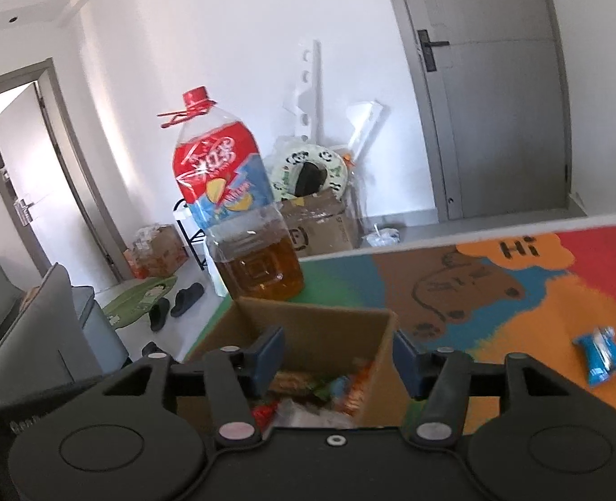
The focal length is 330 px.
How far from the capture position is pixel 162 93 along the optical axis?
1901 mm

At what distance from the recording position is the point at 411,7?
51.40 inches

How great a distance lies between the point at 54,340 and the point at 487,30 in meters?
1.99

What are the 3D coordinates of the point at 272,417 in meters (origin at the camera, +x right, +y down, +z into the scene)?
(-0.029, 0.128, 0.235)

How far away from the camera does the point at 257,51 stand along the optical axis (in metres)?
1.63

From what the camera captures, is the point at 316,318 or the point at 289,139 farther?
the point at 289,139

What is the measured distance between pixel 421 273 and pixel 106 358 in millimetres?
1553

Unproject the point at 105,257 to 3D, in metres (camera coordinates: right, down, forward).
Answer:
(-1.775, 0.057, 2.543)

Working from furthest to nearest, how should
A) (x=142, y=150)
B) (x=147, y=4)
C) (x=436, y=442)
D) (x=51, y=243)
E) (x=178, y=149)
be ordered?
(x=51, y=243), (x=142, y=150), (x=147, y=4), (x=178, y=149), (x=436, y=442)

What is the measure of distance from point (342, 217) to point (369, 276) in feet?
4.23

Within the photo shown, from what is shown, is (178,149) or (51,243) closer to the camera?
(178,149)

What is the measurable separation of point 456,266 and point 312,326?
235 millimetres

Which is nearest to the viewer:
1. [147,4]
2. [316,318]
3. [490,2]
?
[316,318]

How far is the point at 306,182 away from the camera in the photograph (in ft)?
5.50

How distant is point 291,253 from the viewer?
44.3cm

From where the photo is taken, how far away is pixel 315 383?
0.858 feet

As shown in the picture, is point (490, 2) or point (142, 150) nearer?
point (490, 2)

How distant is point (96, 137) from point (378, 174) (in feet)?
7.10

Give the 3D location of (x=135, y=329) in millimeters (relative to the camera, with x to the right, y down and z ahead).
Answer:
(-1111, 493, 1901)

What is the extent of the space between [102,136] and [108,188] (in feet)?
1.40

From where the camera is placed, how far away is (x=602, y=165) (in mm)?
1078

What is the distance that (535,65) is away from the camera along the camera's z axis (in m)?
1.26

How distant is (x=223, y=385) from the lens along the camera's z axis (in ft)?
0.25
